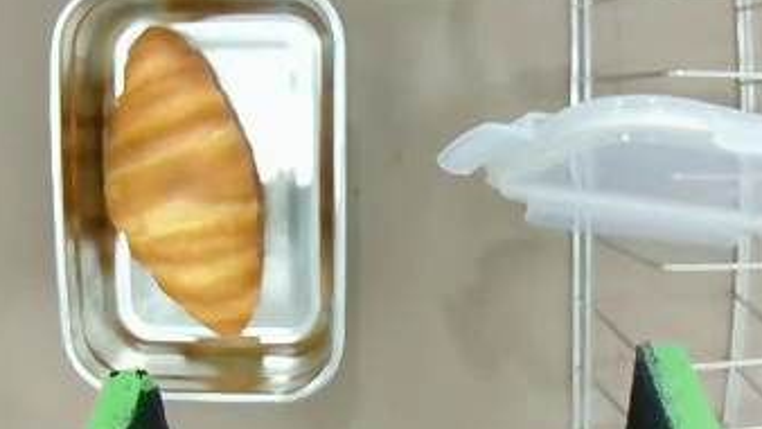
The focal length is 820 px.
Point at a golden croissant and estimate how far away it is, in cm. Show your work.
Location: (181, 172)
Opposite edges: (182, 34), (182, 305)
Span in pixels = 305 - 34 = 271 px
Real span ~ 12.5 cm
Depth = focal length * real span / span in pixels = 820 * 12.5 / 271 = 37.8 cm
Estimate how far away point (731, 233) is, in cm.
40.7
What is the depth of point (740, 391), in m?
0.422
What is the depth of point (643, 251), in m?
0.409
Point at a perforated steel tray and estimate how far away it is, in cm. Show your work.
Location: (271, 32)
Opposite edges: (54, 191), (342, 186)
Span in pixels = sqrt((342 - 54)**2 + (191 - 186)**2) = 288 px
Real span ~ 13.3 cm
Depth = focal length * real span / span in pixels = 820 * 13.3 / 288 = 37.9 cm
